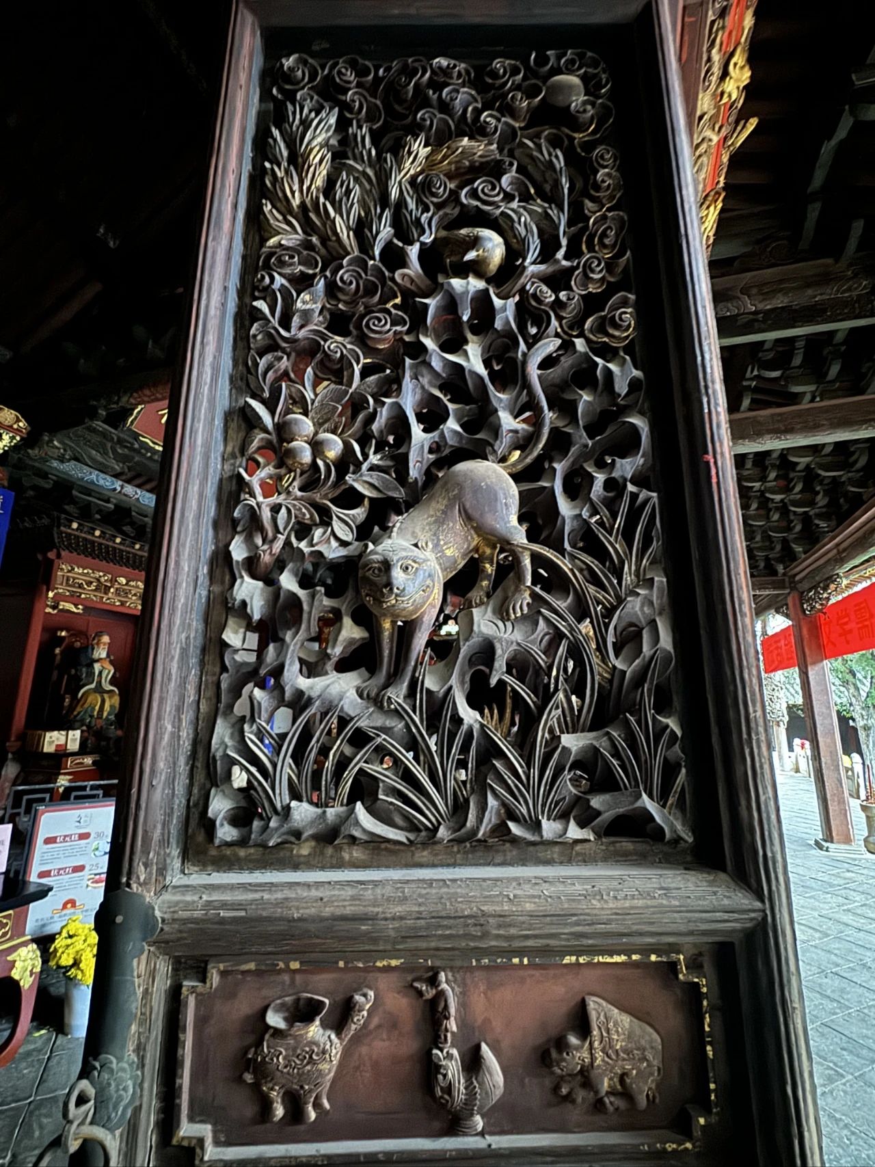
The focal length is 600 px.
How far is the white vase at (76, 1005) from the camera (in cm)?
281.6
